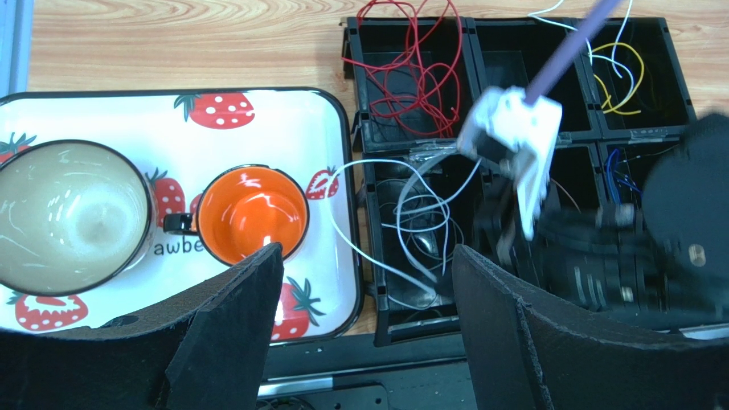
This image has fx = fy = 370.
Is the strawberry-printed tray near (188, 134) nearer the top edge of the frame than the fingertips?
yes
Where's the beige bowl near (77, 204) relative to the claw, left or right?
left
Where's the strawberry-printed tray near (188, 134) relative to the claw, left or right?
left
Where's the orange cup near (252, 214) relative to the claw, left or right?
left
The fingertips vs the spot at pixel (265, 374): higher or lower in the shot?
higher
